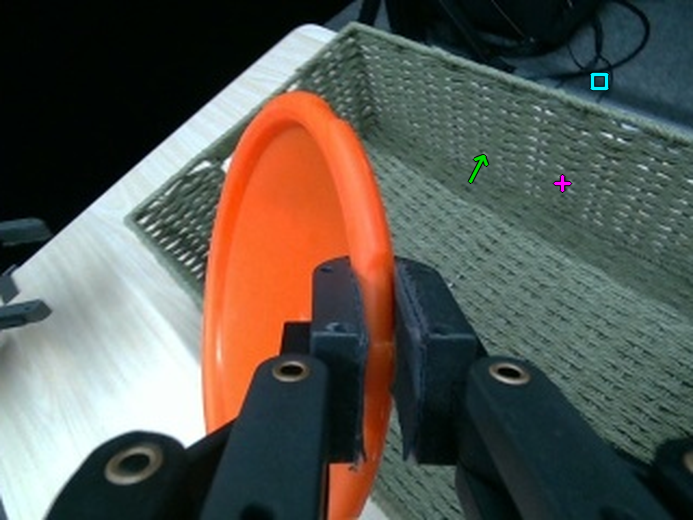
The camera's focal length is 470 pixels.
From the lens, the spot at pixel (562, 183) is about 36.2cm away.
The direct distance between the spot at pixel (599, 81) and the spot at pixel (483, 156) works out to 132.0cm.
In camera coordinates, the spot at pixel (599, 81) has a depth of 146.2cm.
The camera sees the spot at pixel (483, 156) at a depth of 40.8cm.
